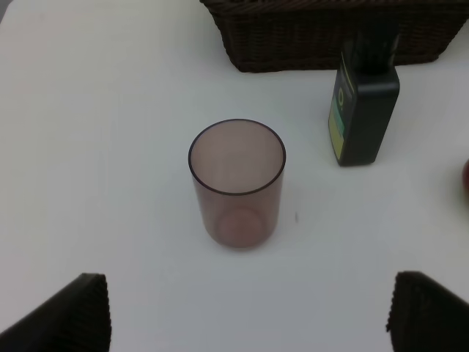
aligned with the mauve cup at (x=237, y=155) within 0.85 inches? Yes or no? No.
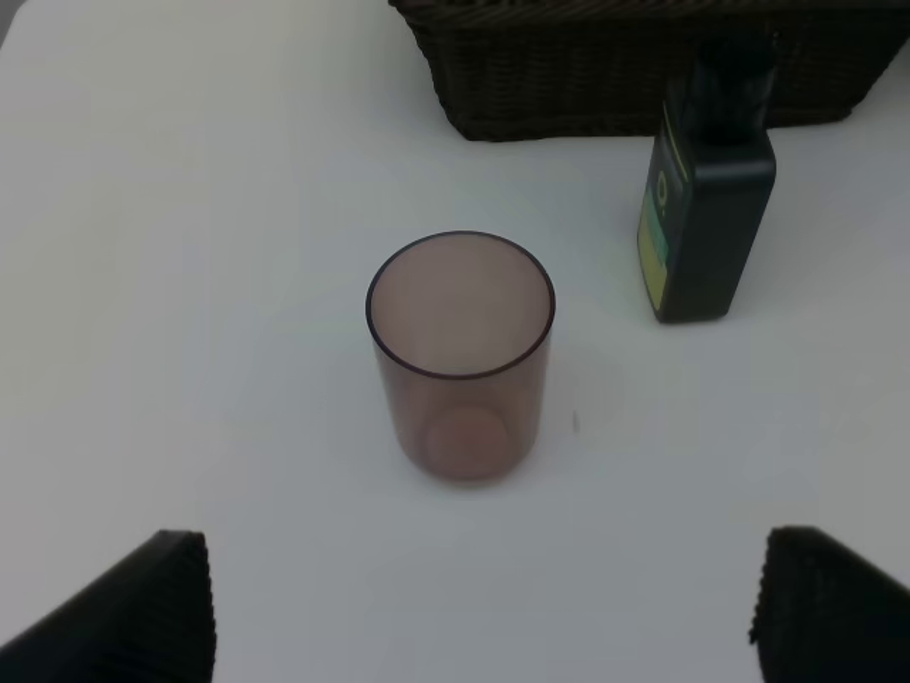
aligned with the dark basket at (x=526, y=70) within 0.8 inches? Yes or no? No.
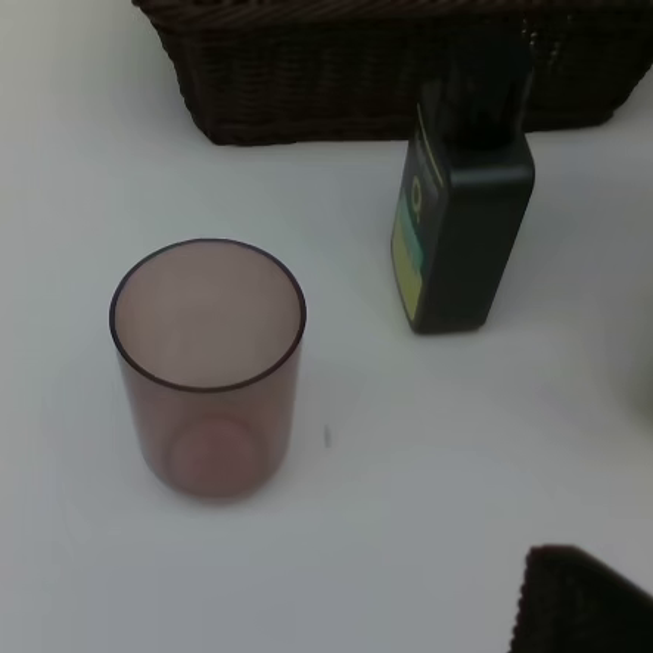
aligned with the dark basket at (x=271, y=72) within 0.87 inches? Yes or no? No.
